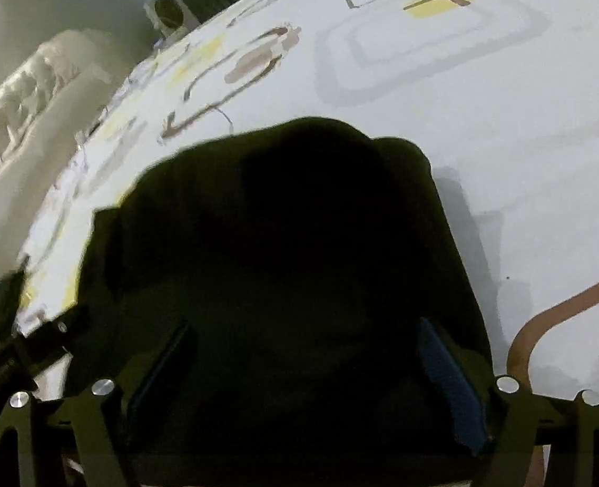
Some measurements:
Operator: The spot at (532,134) and the spot at (430,96): which of them is farther from the lens?
Robot: spot at (430,96)
Operator: Tell me which of the spot at (64,199) and the spot at (440,113) sits nearer to the lens.
Robot: spot at (440,113)
Operator: Is the separation between the spot at (583,228) and the camera under 20 centimeters?
Robot: yes
Operator: How far does the camera sit from the spot at (494,93) (cm)? Number only.
Robot: 17.6
